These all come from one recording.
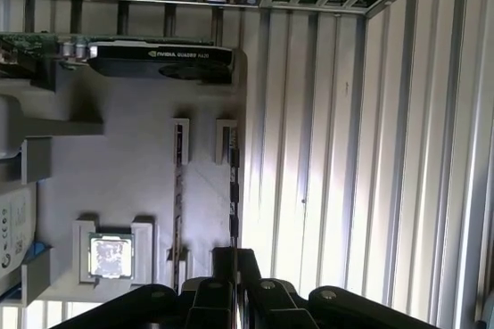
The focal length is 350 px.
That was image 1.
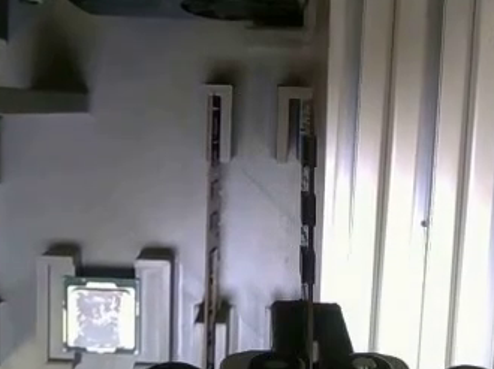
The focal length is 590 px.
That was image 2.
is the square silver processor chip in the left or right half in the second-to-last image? left
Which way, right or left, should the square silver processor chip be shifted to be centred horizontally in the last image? right
